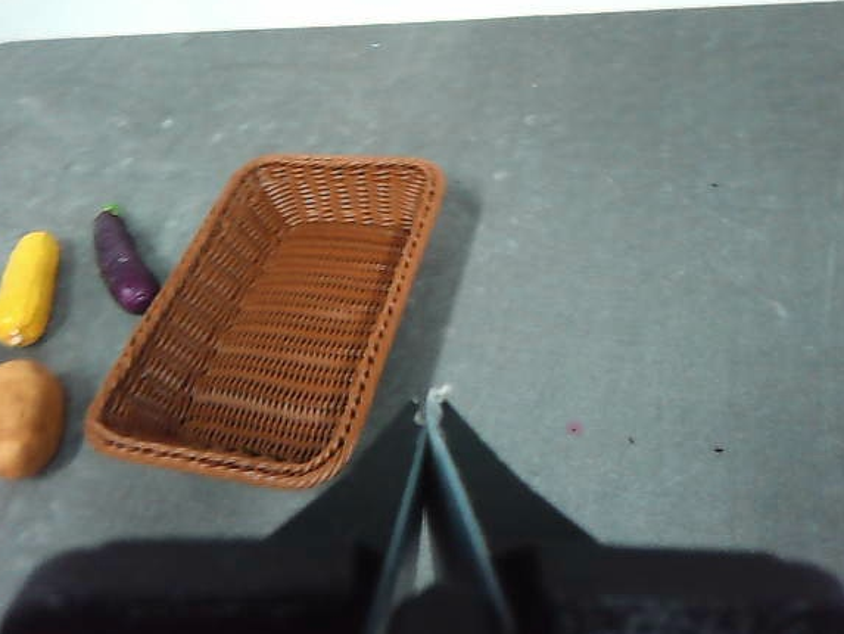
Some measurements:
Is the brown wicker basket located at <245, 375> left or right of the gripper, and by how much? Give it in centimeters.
That's 14.2 centimeters to the left.
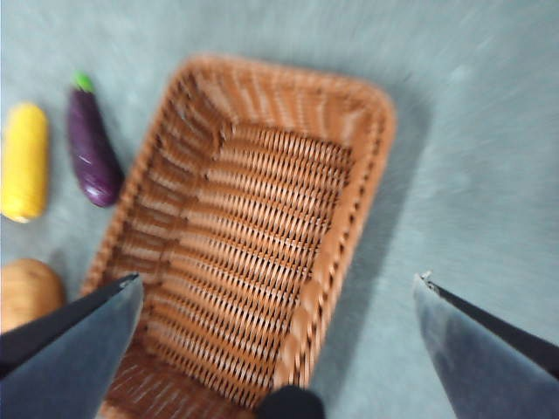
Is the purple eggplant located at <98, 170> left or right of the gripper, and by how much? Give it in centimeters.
That's 17.0 centimeters to the left.
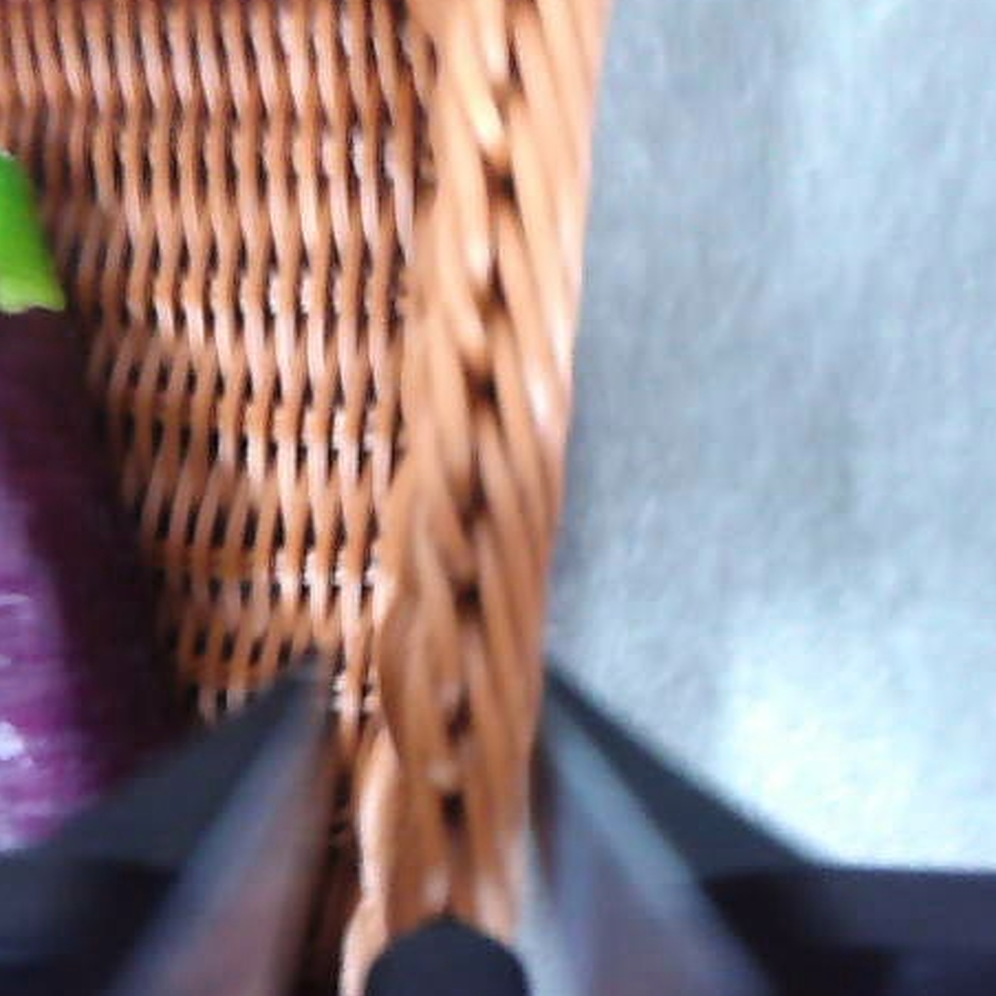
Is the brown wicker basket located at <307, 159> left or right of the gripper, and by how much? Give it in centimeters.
That's 2.0 centimeters to the left.
